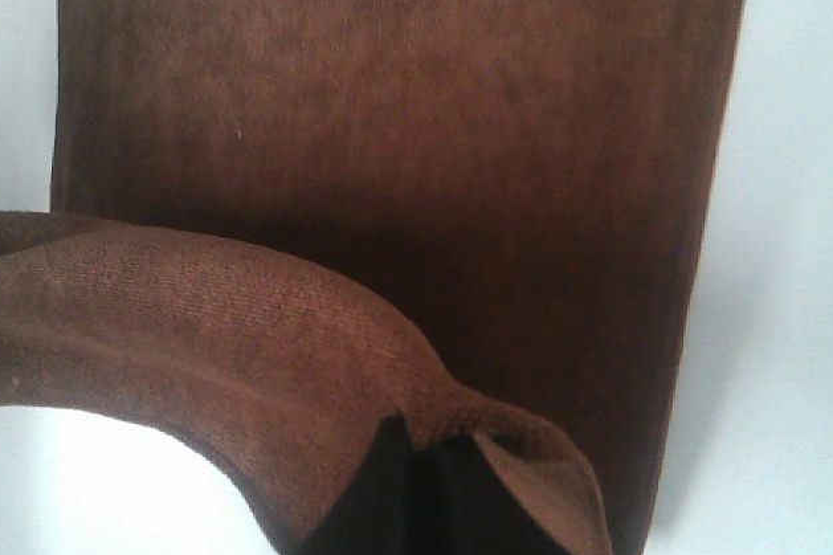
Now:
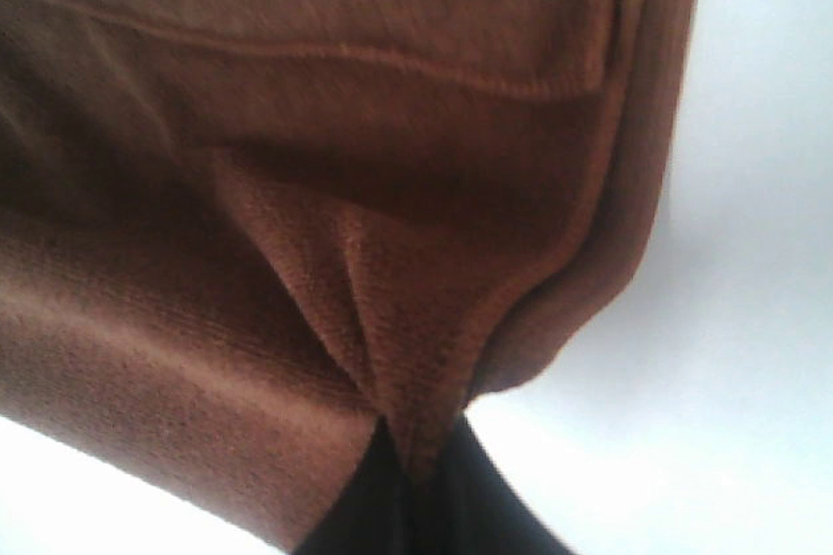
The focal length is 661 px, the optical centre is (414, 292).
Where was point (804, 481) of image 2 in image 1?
[726, 497]
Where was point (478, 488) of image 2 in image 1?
on the gripper
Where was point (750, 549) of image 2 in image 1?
out of view
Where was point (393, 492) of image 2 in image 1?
on the gripper
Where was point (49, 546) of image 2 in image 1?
out of view
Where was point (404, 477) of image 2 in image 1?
on the gripper
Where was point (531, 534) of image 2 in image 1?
on the gripper
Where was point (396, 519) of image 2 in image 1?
on the gripper
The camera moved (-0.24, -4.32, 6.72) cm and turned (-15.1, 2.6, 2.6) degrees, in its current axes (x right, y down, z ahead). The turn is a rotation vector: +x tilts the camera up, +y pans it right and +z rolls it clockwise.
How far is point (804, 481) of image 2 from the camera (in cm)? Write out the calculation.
Same point in image 1: (726, 497)
Lens distortion: small
Without the rotation = (726, 497) rotated by (15.1, -2.6, -2.6) degrees = (683, 302)
Shift in y = 302 - 481 = -179 px
Pixels from centre = 302 - 292 = 10 px
Depth = (focal length · move down - pixels from centre · move ahead) / shift = (661 · (-4.32) - 10 · 6.72) / (-179) = (-2855.52 - 67.2) / (-179) = -2922.72 / (-179) = 16.3 cm
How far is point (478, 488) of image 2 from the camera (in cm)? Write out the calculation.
Same point in image 1: it moves with the camera, so can't triangulate
Depth by eye ≈ 9.0 cm
